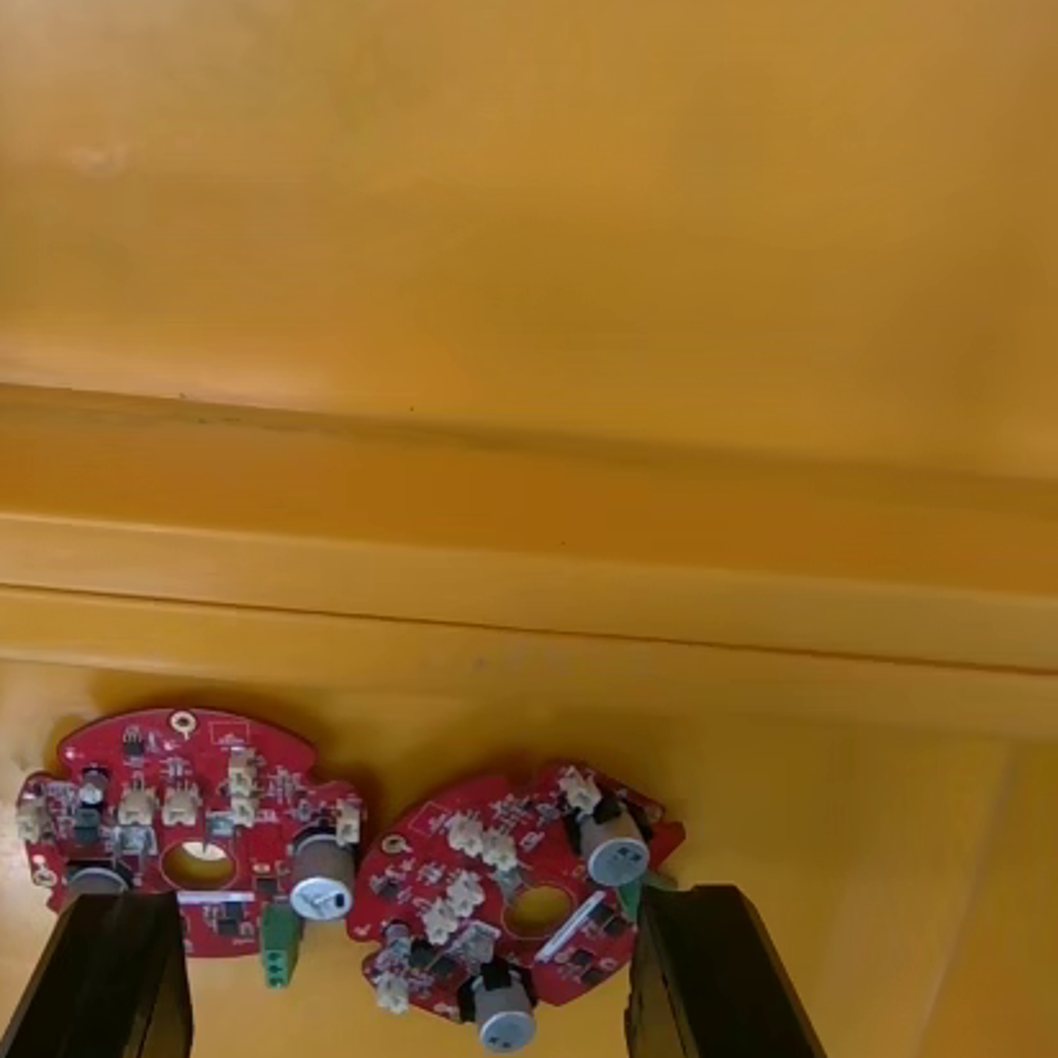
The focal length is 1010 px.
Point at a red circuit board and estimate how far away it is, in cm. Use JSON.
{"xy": [134, 792], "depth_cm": 25.5}
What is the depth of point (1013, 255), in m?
0.234
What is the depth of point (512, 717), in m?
0.265
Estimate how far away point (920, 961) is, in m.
0.295
